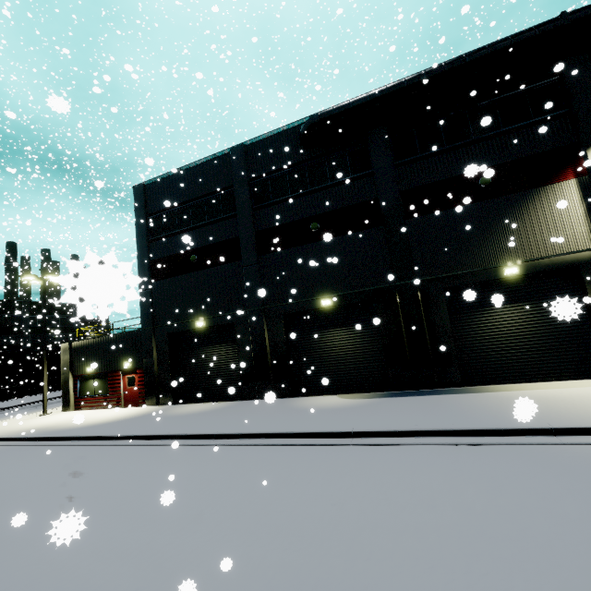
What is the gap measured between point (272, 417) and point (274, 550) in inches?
283

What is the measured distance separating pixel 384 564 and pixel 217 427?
8670mm

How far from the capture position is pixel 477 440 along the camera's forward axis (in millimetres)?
7547

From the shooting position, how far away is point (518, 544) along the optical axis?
13.6 feet

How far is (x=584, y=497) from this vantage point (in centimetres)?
497

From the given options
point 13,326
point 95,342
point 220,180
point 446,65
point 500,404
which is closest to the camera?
point 500,404

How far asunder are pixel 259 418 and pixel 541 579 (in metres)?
9.57

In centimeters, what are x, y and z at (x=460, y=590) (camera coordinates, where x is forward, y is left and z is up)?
(357, -199, -356)

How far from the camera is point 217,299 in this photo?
58.0 feet

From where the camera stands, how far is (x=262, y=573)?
13.9 feet

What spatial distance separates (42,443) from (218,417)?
8.16 meters

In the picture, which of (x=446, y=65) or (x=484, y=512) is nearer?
(x=484, y=512)

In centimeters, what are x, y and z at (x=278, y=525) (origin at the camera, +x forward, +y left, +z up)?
(530, 31, -413)

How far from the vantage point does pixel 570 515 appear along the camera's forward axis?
4.58 metres

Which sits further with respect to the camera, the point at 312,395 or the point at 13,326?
the point at 13,326

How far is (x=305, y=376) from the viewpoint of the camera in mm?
15703

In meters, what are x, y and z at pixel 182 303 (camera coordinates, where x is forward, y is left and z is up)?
(18.59, 7.12, -0.49)

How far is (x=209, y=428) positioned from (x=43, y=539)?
580 cm

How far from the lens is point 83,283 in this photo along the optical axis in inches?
29.9

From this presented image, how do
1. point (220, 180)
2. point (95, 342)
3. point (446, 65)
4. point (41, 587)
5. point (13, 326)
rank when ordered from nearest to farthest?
point (41, 587)
point (446, 65)
point (220, 180)
point (95, 342)
point (13, 326)

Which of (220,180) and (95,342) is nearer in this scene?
(220,180)

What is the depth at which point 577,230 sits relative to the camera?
38.9ft

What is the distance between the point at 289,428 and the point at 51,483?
7241mm
